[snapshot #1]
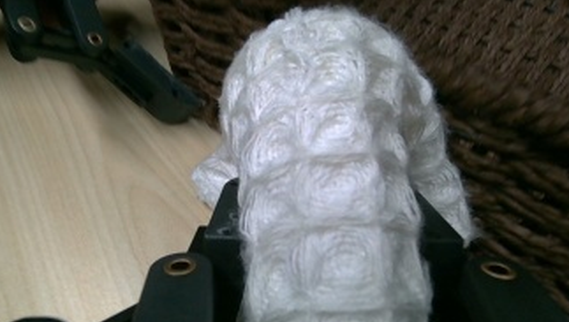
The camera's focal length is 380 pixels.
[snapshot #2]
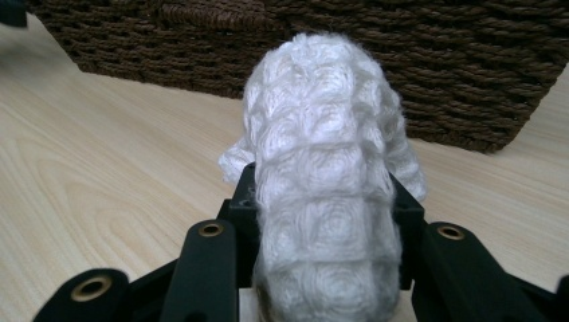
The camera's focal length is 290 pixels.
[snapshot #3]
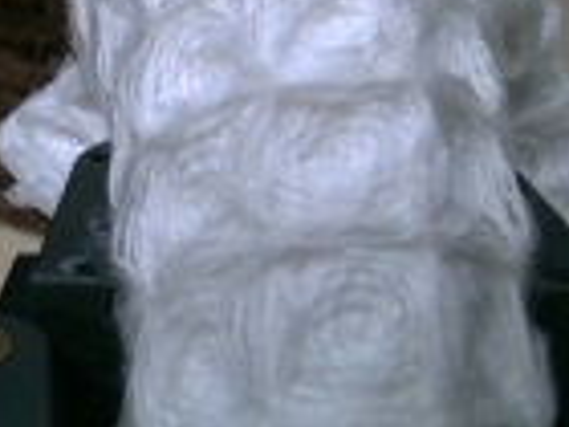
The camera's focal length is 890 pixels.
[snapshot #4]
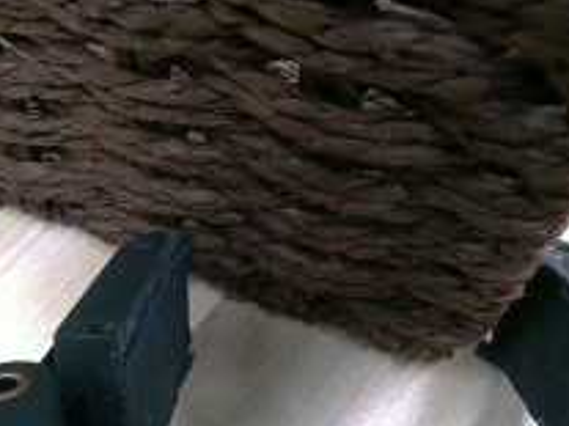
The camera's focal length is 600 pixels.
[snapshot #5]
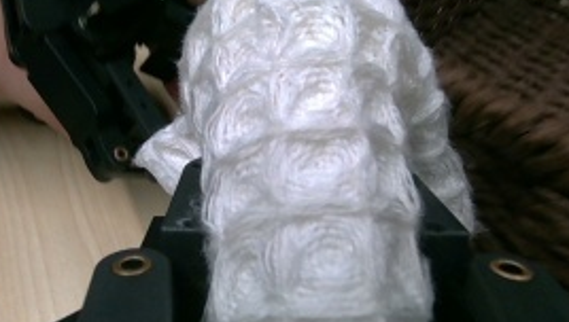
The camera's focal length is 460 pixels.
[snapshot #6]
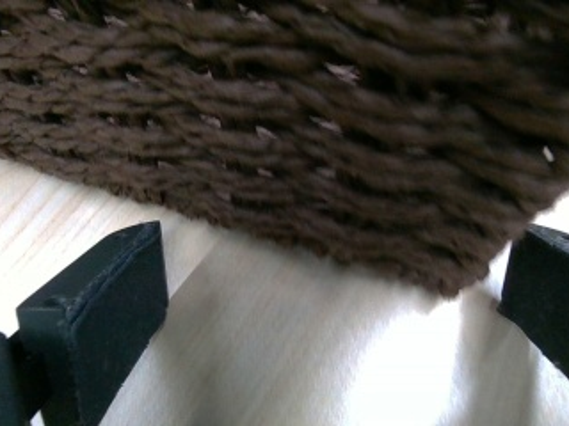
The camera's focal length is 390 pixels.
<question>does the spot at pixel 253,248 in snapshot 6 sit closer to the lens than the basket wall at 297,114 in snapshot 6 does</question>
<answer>no</answer>
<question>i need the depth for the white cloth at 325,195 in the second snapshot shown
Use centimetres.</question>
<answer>6.3 centimetres</answer>
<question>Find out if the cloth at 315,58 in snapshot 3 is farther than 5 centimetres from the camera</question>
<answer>yes</answer>
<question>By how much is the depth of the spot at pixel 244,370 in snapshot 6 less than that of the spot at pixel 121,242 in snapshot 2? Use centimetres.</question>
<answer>7.1 centimetres</answer>
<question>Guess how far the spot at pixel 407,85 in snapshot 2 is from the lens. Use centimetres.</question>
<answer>17.0 centimetres</answer>
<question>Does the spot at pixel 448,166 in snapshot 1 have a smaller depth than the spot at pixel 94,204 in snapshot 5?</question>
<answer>yes</answer>
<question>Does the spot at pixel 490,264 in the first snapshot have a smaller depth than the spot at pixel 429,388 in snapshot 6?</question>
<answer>yes</answer>
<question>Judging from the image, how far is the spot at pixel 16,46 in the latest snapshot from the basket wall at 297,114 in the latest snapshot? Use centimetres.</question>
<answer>6.0 centimetres</answer>
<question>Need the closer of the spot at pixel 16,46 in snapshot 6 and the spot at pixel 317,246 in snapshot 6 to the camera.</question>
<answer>the spot at pixel 16,46 in snapshot 6</answer>
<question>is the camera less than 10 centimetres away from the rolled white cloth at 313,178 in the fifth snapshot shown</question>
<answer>yes</answer>
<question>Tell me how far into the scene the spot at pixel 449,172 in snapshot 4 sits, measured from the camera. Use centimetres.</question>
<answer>6.4 centimetres</answer>
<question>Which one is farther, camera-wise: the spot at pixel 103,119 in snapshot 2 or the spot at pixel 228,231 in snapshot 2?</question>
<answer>the spot at pixel 103,119 in snapshot 2</answer>
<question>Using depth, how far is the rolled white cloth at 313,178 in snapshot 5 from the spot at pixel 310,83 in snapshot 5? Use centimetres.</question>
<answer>1.4 centimetres</answer>
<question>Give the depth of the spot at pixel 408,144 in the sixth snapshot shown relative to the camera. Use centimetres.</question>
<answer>6.5 centimetres</answer>
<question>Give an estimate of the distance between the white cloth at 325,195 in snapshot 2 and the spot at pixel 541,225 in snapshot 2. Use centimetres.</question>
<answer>15.3 centimetres</answer>
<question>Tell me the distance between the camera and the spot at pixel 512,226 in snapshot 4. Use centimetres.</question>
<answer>6.4 centimetres</answer>
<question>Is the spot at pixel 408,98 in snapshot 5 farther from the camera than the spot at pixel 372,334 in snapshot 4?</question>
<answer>no</answer>
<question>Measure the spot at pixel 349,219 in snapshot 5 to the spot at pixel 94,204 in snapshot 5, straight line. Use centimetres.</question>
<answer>18.6 centimetres</answer>
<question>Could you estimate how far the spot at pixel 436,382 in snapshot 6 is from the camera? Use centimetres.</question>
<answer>9.1 centimetres</answer>
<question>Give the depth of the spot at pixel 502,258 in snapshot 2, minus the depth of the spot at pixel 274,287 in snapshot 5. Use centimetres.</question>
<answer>8.1 centimetres</answer>
